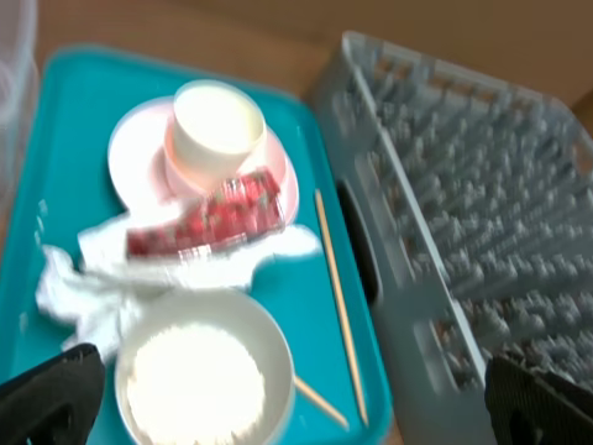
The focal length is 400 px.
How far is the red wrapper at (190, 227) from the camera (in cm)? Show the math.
Actual span ≈ 12.8 cm
Edges: (127, 252), (278, 195)
Apparent span = √((278 − 127)² + (252 − 195)²) = 161 px
Distance from the camera = focal length × actual span / apparent span = 400 × 12.8 / 161 = 31.8 cm
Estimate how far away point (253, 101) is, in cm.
49.3
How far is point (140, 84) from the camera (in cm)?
43.8
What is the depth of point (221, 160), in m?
0.319
